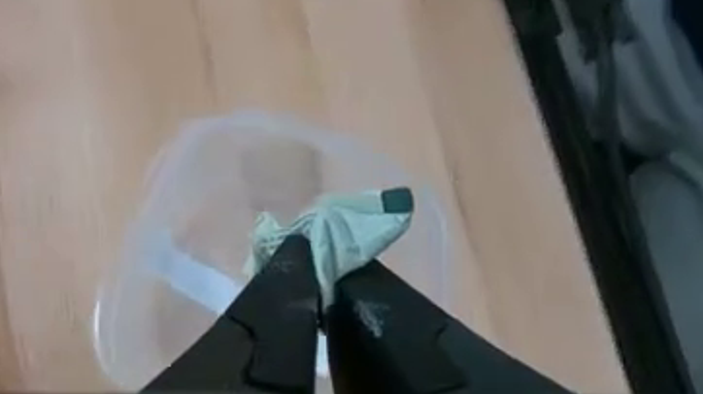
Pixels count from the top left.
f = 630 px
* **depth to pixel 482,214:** 25.5 centimeters.
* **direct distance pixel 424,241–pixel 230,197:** 7.5 centimeters.
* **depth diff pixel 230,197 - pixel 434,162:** -3.4 centimeters.
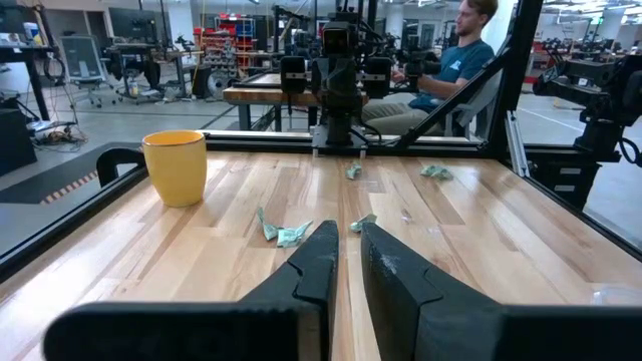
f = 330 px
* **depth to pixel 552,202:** 54.6 centimeters.
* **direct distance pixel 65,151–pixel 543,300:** 424.9 centimeters.
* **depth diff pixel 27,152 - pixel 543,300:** 277.3 centimeters.
